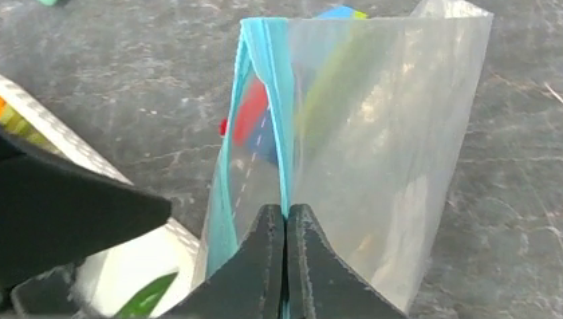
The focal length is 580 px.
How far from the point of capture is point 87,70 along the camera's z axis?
46.9 cm

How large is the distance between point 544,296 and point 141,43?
0.34 meters

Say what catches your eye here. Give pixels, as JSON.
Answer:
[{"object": "zip-top bag", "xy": [385, 136]}]

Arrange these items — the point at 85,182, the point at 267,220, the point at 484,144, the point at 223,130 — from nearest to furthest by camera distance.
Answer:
the point at 267,220 < the point at 85,182 < the point at 484,144 < the point at 223,130

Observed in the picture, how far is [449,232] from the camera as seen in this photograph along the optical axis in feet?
1.12

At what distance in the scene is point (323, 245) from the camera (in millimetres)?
114

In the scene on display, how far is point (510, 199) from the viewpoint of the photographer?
33.4 cm

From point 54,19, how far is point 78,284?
0.23 metres

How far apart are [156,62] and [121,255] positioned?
0.15m

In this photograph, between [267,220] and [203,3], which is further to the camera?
[203,3]

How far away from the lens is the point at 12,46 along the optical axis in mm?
506

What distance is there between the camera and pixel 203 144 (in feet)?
1.36

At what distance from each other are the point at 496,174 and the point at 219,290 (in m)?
0.28

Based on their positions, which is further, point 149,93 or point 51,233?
point 149,93

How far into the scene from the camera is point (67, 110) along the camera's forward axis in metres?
0.46

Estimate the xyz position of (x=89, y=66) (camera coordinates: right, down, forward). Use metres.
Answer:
(-0.155, -0.075, 0.469)

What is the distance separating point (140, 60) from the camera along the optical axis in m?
0.45

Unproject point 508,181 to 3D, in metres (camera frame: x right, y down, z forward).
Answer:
(0.133, 0.013, 0.336)
